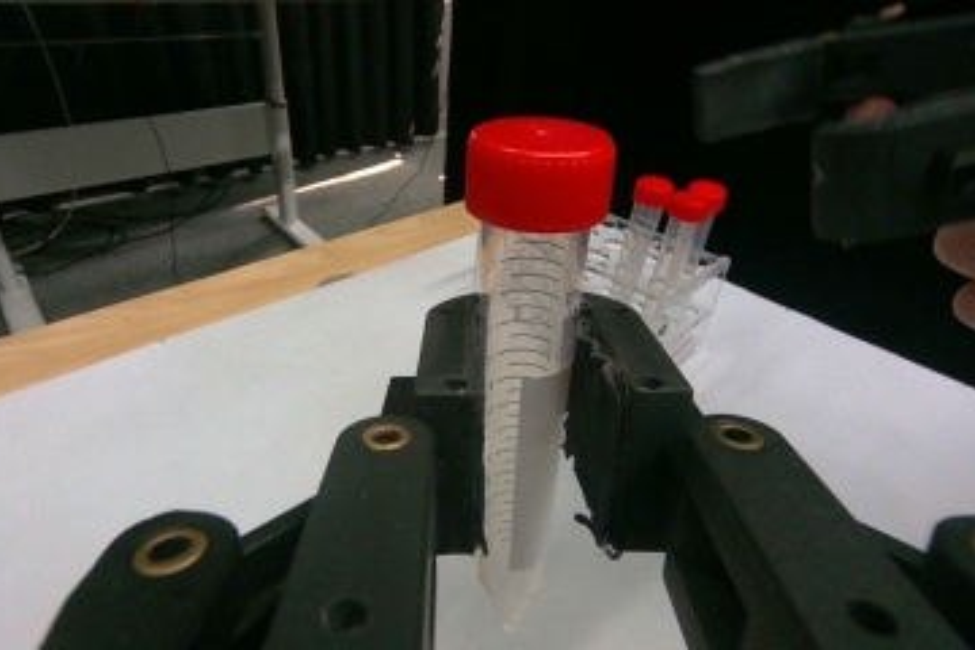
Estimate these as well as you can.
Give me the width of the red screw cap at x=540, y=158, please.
1.9 cm
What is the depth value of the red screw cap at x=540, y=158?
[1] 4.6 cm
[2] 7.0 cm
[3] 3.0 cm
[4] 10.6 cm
2
